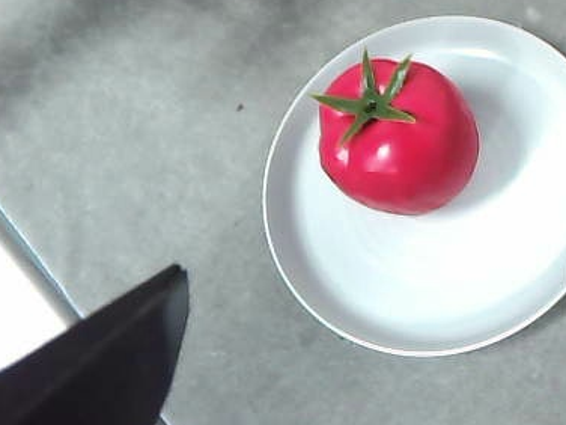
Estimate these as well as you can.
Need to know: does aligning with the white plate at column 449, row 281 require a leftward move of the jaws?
No
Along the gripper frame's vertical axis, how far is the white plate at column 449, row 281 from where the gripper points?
Down 4.9 inches
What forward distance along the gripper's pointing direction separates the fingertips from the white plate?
7.2 inches
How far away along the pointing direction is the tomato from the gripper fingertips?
7.2 inches
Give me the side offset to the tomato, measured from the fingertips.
Right 0.3 inches
